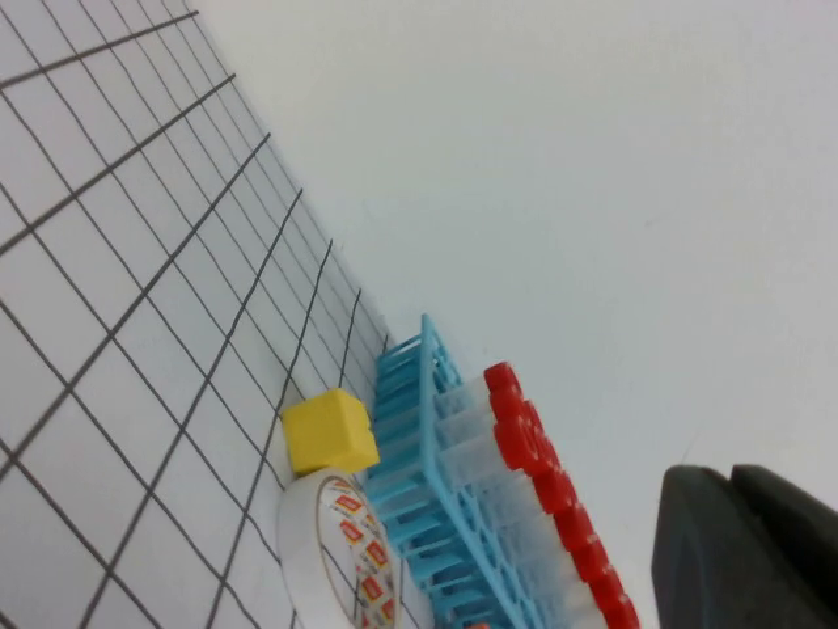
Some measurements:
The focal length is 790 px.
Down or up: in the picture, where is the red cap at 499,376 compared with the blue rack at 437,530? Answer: Up.
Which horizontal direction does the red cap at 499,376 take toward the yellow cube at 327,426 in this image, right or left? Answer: Left.
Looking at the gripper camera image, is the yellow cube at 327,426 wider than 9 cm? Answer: No.
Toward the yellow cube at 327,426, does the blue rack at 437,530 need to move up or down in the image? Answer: Up.
